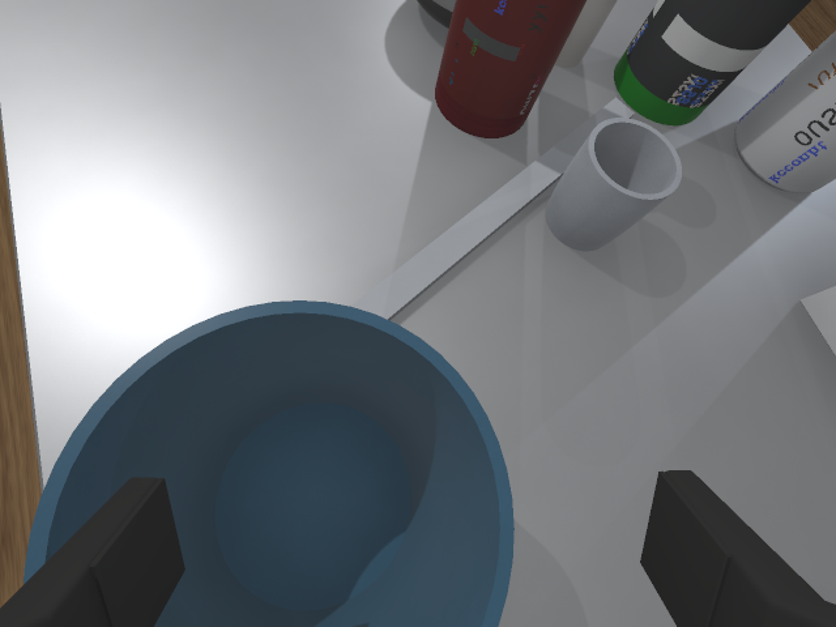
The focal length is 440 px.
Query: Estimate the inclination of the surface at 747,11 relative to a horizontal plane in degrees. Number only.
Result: 90
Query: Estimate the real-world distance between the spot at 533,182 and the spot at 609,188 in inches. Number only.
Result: 2.2
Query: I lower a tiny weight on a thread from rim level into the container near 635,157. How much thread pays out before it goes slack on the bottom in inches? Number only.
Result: 1.9
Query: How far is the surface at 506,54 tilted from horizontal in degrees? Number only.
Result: 90
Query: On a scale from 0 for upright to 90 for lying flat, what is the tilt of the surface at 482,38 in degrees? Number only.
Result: 0
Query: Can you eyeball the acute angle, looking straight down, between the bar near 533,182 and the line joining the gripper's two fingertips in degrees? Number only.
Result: 43
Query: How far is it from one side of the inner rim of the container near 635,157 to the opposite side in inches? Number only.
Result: 1.6
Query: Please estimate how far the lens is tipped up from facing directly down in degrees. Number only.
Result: 23
